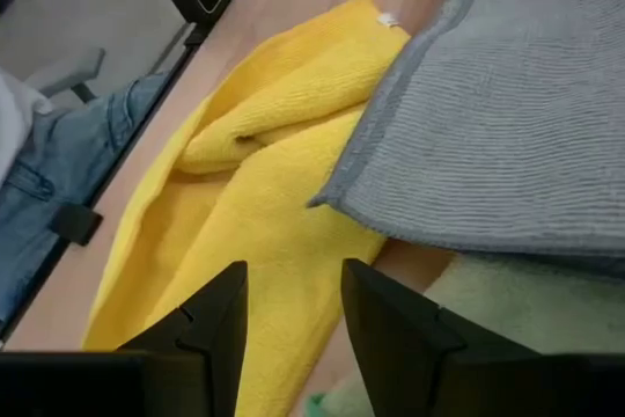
Q1. Give me the fingertip distance to the grey waffle-textured towel at <480, 168>.
A. 3 inches
B. 5 inches
A1. A

Q2. Lateral offset direction of the yellow towel at <215, 213> relative to the TCP: left or right?
A. right
B. left
A2. B

Q3. What's the forward offset of the yellow towel at <215, 213> from the fingertips along the tool axis?
A. 3 inches
B. 6 inches
A3. A

